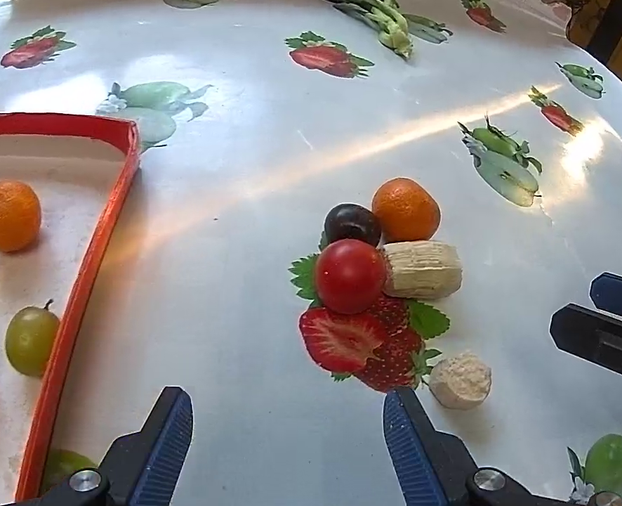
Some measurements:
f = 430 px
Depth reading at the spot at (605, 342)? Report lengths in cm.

13.2 centimeters

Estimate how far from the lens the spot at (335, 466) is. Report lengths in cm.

15.4 centimeters

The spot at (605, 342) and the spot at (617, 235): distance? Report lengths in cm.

22.4 centimeters

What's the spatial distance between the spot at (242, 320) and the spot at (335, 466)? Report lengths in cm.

7.4 centimeters

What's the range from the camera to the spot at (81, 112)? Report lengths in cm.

25.6 centimeters

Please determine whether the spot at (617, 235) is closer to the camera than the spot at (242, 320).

no

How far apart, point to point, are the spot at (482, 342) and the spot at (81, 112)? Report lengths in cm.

28.6 centimeters

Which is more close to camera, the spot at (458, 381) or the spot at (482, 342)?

the spot at (458, 381)

